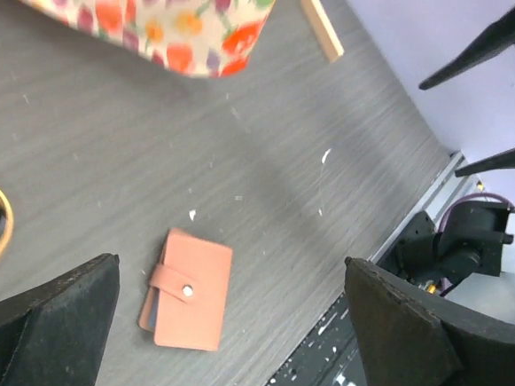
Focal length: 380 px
Q: Quick one: is the card holder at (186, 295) leftward of the tool tip?
A: yes
Q: Would a 2 in advance of the TCP along its approach vector fall short of the card holder?
A: yes
